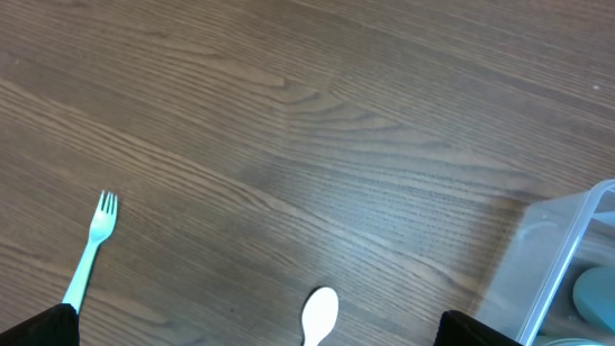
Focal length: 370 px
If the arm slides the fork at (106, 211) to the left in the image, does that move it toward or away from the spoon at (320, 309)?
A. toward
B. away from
B
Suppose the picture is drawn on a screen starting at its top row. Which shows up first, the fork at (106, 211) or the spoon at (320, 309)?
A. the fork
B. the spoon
A
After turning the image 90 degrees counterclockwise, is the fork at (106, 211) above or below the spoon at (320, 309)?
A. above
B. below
B
